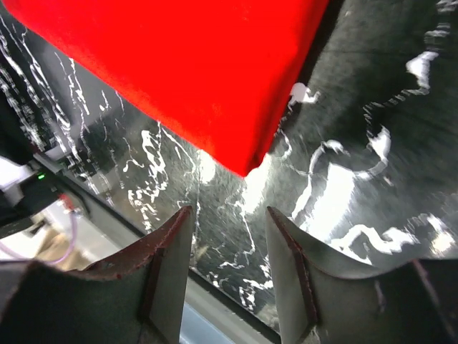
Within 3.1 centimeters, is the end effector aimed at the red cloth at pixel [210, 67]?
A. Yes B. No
B.
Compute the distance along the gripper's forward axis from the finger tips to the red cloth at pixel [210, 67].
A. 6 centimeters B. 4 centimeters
B.
